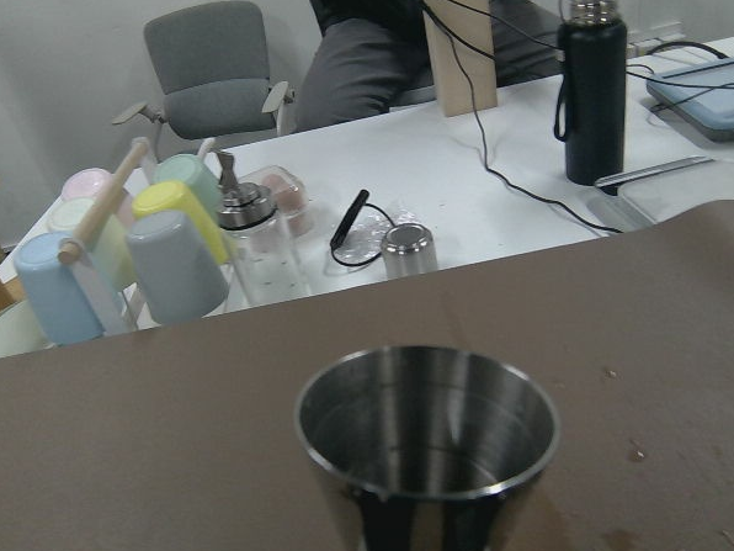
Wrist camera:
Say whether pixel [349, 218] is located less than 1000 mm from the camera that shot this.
Yes
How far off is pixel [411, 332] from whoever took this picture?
Around 397 mm
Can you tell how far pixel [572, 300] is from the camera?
Around 391 mm
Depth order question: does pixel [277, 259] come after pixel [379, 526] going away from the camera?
Yes
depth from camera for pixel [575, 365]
Around 344 mm
